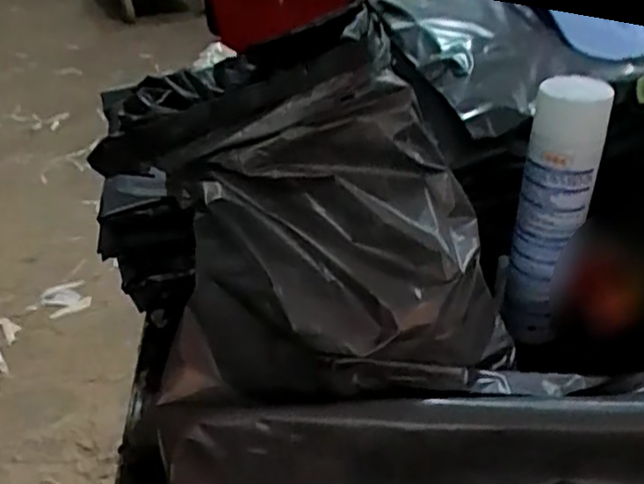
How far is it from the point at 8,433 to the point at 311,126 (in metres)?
1.446

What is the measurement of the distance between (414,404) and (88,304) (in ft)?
5.720

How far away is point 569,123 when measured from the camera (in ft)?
1.921

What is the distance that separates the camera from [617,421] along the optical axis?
45.2 cm

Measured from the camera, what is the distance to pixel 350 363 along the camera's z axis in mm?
470

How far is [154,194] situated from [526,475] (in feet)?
1.477

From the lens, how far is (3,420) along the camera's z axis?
164.3 cm

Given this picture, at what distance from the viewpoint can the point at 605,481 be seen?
482mm

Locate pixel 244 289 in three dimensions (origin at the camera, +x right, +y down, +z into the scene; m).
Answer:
(-0.057, 0.036, 0.486)

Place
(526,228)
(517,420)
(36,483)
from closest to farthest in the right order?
1. (517,420)
2. (526,228)
3. (36,483)

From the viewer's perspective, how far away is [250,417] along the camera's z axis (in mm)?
466

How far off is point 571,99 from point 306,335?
12.72 inches

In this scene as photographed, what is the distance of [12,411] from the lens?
5.478 ft

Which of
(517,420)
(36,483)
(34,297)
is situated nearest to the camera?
(517,420)

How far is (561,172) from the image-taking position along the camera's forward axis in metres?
0.598

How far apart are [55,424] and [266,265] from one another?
1417mm

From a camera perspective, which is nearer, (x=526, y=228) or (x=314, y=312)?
(x=314, y=312)

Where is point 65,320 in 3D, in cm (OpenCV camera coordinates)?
(-79.4, 24.3, 202.3)

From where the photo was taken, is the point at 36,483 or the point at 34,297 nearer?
the point at 36,483

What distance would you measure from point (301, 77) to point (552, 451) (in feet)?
1.051

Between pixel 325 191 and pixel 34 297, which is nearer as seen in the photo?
pixel 325 191

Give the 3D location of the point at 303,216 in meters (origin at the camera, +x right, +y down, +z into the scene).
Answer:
(-0.014, -0.019, 0.490)

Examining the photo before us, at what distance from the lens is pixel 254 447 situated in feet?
1.528
